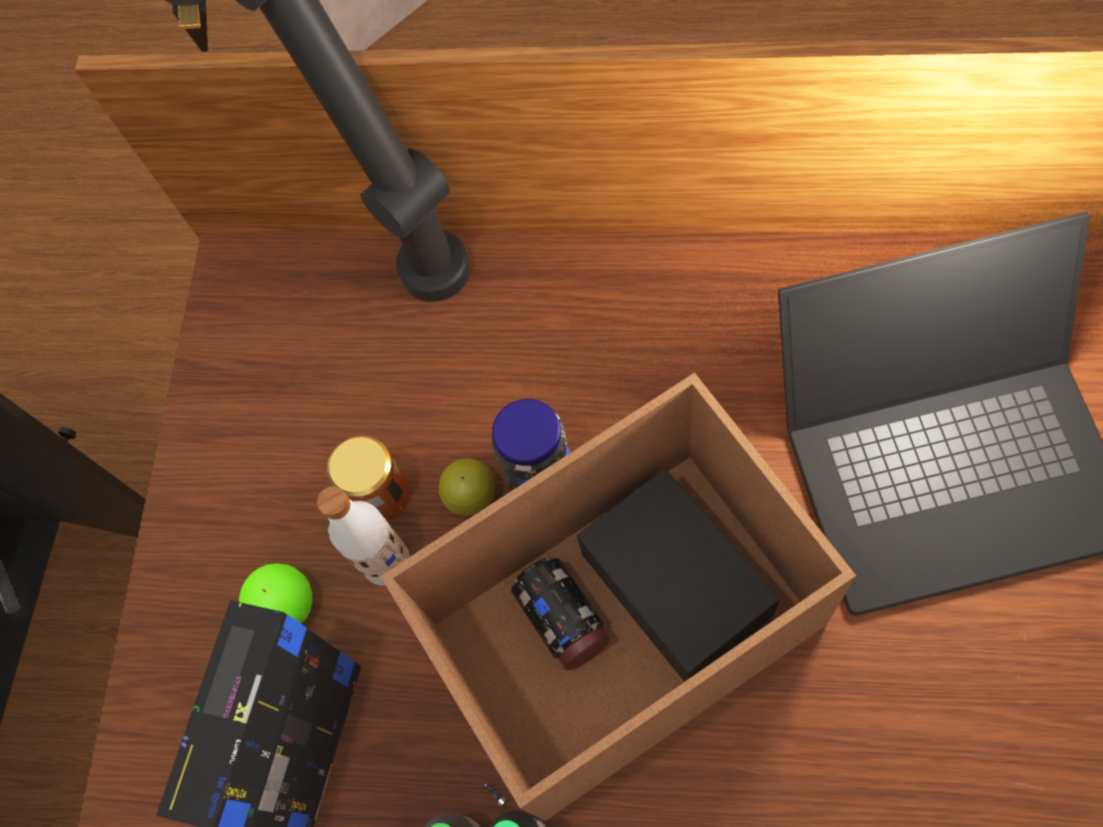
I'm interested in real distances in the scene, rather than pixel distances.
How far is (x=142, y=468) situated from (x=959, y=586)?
1.645 meters

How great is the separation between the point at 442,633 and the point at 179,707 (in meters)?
0.317

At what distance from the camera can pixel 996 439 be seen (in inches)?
52.00

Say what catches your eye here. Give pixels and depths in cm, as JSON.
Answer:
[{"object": "can", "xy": [369, 475], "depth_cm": 127.7}, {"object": "bottle", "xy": [361, 535], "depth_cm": 119.5}]

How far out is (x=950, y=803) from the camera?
46.68 inches

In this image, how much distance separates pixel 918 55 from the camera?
114.8 centimetres

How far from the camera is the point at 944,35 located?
2.495 metres

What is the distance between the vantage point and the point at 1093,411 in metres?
1.335

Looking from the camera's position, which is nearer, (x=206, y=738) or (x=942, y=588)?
(x=206, y=738)

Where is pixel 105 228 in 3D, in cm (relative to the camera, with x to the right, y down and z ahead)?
(-99.9, -41.5, 252.2)

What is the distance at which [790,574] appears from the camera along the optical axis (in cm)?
125.2

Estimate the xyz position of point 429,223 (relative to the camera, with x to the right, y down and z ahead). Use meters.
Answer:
(-0.147, -0.229, 1.358)

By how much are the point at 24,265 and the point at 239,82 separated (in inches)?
59.00

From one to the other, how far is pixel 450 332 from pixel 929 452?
2.002ft

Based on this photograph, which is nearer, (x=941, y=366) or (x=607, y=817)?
(x=607, y=817)

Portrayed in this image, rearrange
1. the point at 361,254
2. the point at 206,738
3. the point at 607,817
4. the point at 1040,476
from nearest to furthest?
1. the point at 206,738
2. the point at 607,817
3. the point at 1040,476
4. the point at 361,254

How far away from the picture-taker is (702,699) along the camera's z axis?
3.799 ft

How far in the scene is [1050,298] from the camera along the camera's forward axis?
1.277 metres
